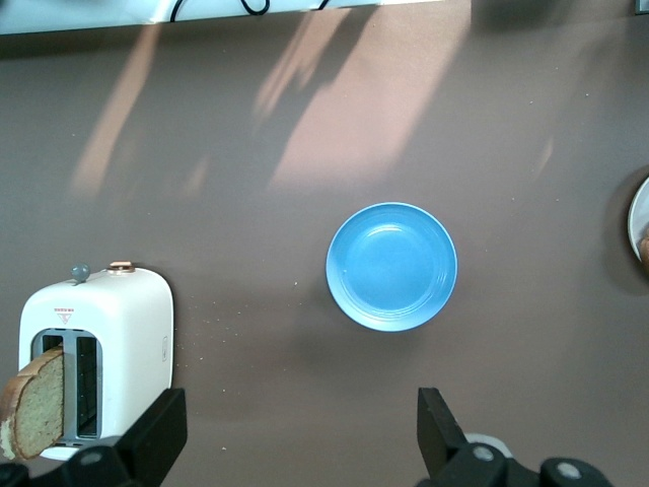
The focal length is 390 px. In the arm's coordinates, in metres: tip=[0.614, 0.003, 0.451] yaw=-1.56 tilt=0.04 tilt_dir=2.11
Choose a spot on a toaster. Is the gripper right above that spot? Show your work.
Toaster: pixel (112, 335)
Spot straight below the gripper: (331, 257)
Error right in the picture ~ -0.264 m
Error up in the picture ~ -0.072 m
Picture right, in the arm's axes = (cos(yaw), sin(yaw)) = (cos(-1.56), sin(-1.56)) = (0.011, -1.000)
Picture up, in the arm's axes = (-sin(yaw), cos(yaw)) = (1.000, 0.011)
Move = error right * picture right + error up * picture up = -0.264 * (0.011, -1.000) + (-0.072) * (1.000, 0.011) = (-0.075, 0.263) m
Target = tip + move = (0.614, 0.003) + (-0.075, 0.263) = (0.539, 0.266) m
Distance to move = sqrt((-0.075)**2 + 0.263**2) = 0.273 m
Lined up (within 0.02 m)? 0.273 >= 0.02, so no
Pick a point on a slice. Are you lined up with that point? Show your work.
Slice: pixel (35, 400)
Spot straight below the gripper: (331, 257)
Error right in the picture ~ -0.329 m
Error up in the picture ~ -0.132 m
Picture right, in the arm's axes = (cos(yaw), sin(yaw)) = (cos(-1.56), sin(-1.56)) = (0.011, -1.000)
Picture up, in the arm's axes = (-sin(yaw), cos(yaw)) = (1.000, 0.011)
Move = error right * picture right + error up * picture up = -0.329 * (0.011, -1.000) + (-0.132) * (1.000, 0.011) = (-0.136, 0.328) m
Target = tip + move = (0.614, 0.003) + (-0.136, 0.328) = (0.478, 0.331) m
Distance to move = sqrt((-0.136)**2 + 0.328**2) = 0.355 m
Lined up (within 0.02 m)? 0.355 >= 0.02, so no
